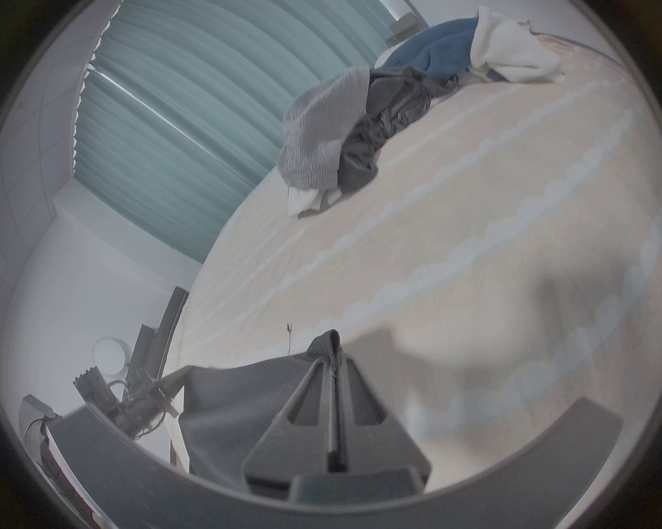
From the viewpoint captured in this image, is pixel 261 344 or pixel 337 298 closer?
pixel 337 298

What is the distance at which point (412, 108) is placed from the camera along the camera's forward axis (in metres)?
0.20

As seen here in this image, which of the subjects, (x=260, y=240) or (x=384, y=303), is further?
(x=260, y=240)

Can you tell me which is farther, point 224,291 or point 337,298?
point 224,291

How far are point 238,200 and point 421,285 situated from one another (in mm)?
1884

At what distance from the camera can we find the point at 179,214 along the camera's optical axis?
1.61 m

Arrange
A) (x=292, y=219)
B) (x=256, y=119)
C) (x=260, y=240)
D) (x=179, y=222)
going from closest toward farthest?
(x=292, y=219) → (x=260, y=240) → (x=256, y=119) → (x=179, y=222)

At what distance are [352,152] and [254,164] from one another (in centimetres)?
150.1

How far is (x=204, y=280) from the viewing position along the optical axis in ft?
2.45

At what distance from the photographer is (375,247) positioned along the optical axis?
148 millimetres

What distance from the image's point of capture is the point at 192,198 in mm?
1497

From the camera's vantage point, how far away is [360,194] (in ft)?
0.67

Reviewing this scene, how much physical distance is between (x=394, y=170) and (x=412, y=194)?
56mm

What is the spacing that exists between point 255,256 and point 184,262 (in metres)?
2.59

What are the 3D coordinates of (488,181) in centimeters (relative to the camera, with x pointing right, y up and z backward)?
(11.8, 6.2, -9.9)

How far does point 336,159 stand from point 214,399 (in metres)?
0.34

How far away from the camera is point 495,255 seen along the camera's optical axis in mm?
80

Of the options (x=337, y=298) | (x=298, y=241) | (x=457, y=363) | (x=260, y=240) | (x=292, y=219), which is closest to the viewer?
(x=457, y=363)

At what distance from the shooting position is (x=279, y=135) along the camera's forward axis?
3.814ft

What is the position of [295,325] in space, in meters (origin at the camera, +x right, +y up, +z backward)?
(-0.034, -0.059, -0.167)

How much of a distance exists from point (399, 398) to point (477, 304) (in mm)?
66

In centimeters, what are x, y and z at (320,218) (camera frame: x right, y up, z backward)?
(-1.3, 6.3, -23.8)

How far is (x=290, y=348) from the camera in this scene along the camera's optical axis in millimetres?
156
